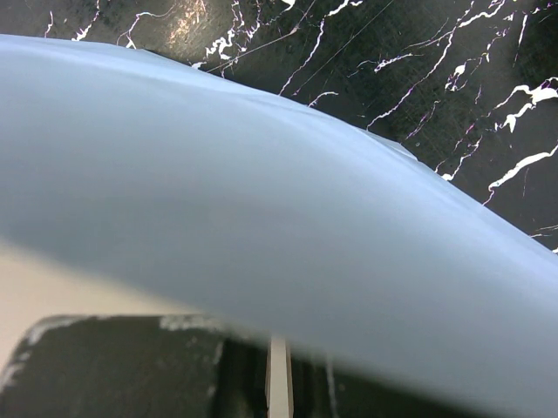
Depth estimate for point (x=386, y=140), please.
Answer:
0.267 m
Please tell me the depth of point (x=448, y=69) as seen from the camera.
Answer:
0.244 m
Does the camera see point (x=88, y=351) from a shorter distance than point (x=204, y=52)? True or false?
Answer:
true
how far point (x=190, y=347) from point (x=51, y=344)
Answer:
0.014 m
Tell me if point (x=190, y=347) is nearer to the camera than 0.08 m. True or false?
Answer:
true
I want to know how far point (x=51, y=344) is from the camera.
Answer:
0.033 m
